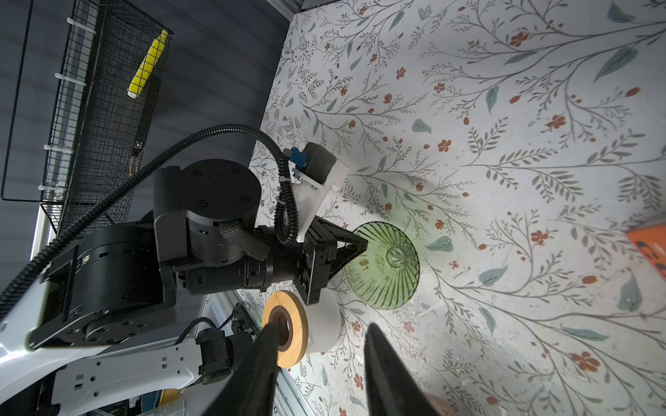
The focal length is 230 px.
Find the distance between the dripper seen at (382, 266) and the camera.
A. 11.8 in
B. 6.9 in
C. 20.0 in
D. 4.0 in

A.

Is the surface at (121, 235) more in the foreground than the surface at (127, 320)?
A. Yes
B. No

B.

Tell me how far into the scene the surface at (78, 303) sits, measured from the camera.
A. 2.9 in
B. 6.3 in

B.

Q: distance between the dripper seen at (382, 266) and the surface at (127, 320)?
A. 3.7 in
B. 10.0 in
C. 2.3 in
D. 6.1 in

B.

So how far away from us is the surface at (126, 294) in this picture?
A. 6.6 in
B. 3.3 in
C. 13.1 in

A.

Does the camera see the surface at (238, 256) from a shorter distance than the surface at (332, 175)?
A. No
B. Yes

B.

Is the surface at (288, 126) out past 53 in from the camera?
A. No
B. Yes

A.

